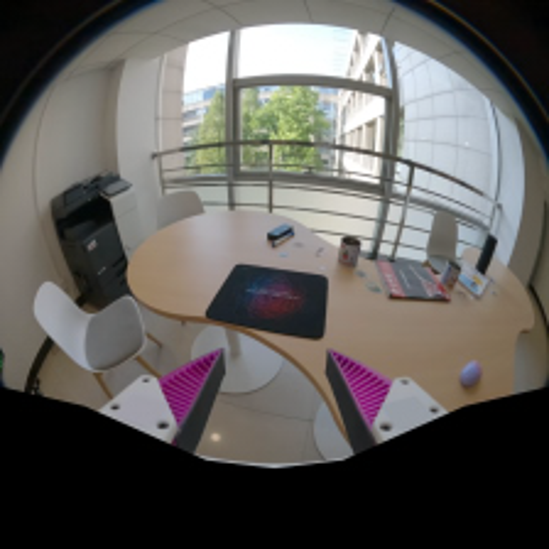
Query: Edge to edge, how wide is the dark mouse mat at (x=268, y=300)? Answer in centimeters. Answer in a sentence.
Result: The real width of the dark mouse mat at (x=268, y=300) is roughly 29.5cm.
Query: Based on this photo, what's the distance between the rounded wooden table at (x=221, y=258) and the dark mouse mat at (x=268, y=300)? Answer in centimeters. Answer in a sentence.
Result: Going straight from the rounded wooden table at (x=221, y=258) to the dark mouse mat at (x=268, y=300) covers 27.4cm.
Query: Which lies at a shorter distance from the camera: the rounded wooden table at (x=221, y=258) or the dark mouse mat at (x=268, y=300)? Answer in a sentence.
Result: The nearer to the camera, of the rounded wooden table at (x=221, y=258) and the dark mouse mat at (x=268, y=300), is the dark mouse mat.
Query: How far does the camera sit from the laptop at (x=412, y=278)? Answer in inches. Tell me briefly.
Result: From the lens, the laptop at (x=412, y=278) is about 25.8in away.
